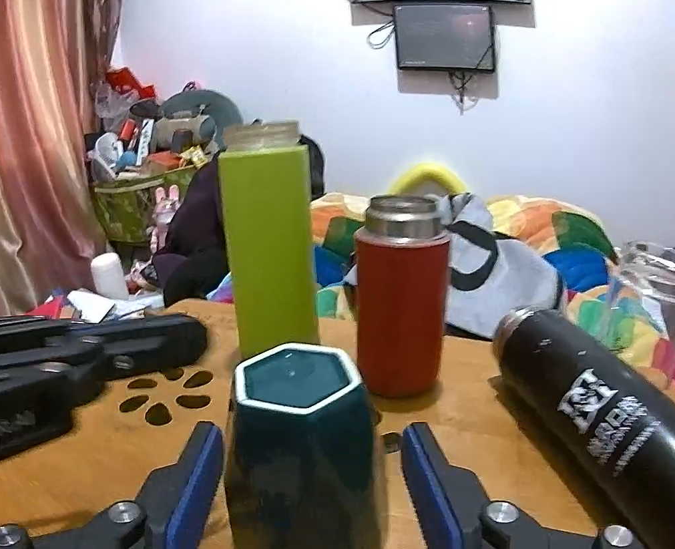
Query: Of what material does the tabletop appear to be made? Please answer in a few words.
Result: Wood or a wood-like material.
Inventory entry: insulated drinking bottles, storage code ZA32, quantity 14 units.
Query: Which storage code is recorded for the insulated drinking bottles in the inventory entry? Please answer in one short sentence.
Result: The recorded storage code is ZA32.
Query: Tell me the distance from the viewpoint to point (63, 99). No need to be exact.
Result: About 1.6 m
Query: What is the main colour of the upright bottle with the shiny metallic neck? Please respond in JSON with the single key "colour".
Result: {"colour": "red"}
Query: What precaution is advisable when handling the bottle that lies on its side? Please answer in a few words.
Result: Prevent it from rolling away.
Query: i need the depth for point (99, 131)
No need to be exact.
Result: About 1.9 m
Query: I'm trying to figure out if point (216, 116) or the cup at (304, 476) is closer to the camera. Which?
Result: The cup at (304, 476)
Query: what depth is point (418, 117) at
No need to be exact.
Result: About 1.7 m
